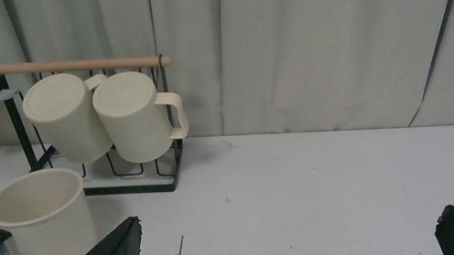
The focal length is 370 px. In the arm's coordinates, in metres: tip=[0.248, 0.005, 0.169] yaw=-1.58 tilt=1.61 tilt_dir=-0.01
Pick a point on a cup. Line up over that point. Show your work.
Cup: at (31, 203)
Going straight down, the gripper lands: below the image
Offset right in the image ≈ -0.258 m
Offset up in the image ≈ 0.252 m
Image right, in the arm's axes = (cos(yaw), sin(yaw)) = (cos(-1.58), sin(-1.58)) = (-0.009, -1.000)
Image up, in the arm's axes = (-sin(yaw), cos(yaw)) = (1.000, -0.009)
Move = offset right * image right + offset up * image up = -0.258 * (-0.009, -1.000) + 0.252 * (1.000, -0.009) = (0.254, 0.256) m
New position = tip + move = (0.248, 0.005) + (0.254, 0.256) = (0.502, 0.261) m
Distance to move = sqrt(0.254^2 + 0.256^2) = 0.361 m
Already lined up (within 0.02 m)? 0.361 >= 0.02, so no
